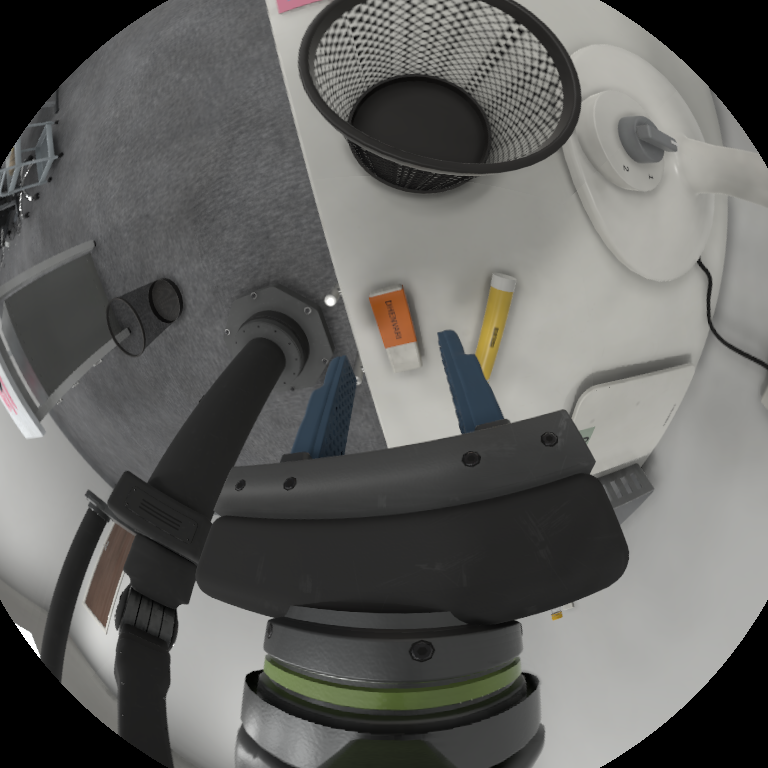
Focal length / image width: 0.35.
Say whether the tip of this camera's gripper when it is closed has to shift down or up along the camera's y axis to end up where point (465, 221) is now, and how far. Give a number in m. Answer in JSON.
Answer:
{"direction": "up", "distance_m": 0.085}

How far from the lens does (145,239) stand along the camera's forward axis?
695mm

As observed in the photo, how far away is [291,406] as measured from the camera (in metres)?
1.224

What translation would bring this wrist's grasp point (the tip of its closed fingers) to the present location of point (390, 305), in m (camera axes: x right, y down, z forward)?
(-0.002, -0.034, 0.009)

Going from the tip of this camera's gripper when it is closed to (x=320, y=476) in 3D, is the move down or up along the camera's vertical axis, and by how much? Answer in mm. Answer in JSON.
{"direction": "down", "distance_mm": 41}

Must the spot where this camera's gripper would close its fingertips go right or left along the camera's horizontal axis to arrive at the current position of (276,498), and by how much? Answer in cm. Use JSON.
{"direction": "left", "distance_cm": 3.7}

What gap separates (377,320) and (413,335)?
0.086ft

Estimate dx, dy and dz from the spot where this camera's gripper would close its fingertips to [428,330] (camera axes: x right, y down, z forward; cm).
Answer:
(2.5, -2.3, 3.1)

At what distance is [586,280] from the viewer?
15.0 cm

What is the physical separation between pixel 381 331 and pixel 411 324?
0.067ft

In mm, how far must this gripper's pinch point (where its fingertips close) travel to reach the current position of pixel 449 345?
37

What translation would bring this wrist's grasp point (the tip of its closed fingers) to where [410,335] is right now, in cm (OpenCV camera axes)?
(1.1, -1.7, 2.1)

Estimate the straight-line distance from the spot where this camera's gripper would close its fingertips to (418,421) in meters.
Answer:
0.102

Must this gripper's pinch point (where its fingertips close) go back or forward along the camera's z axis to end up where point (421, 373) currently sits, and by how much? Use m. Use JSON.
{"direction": "forward", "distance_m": 0.054}

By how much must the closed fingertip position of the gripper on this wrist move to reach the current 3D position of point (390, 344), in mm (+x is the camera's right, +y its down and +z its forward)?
(-2, -12, 26)

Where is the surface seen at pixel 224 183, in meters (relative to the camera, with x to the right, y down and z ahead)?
(-0.559, -0.703, 0.622)

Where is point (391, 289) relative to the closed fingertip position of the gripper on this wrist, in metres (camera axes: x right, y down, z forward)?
(-0.002, -0.043, 0.004)

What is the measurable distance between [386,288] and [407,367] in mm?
59

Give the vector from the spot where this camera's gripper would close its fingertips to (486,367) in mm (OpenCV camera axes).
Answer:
(68, 3, 29)

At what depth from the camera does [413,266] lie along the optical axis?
0.518 ft
